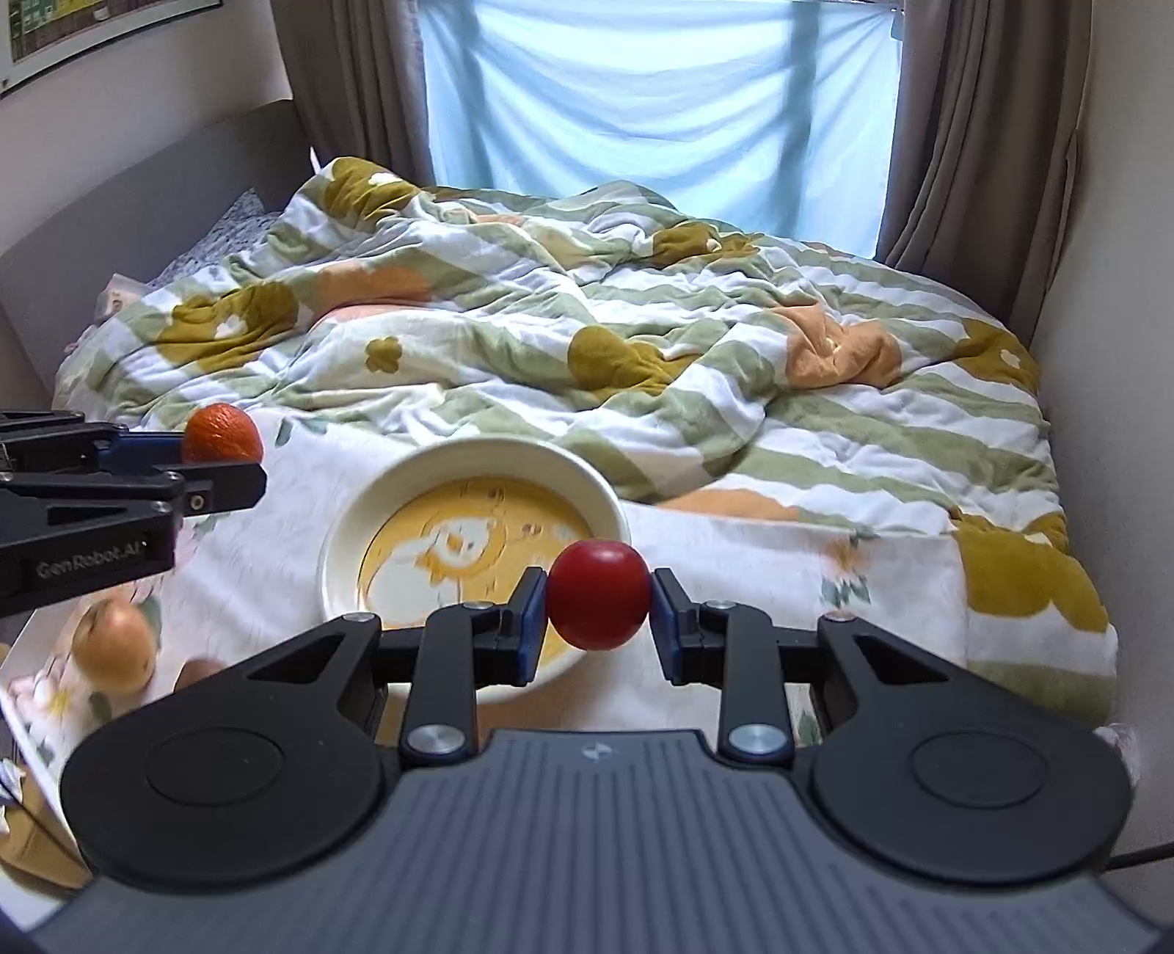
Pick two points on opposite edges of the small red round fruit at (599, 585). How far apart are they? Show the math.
Actual size ~ 2.8 cm
Opposite edges: (599, 540), (599, 650)
Apparent size = 650 - 540 = 110 px
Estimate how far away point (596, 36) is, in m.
1.104
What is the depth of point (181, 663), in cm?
28.1
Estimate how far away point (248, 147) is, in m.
1.147
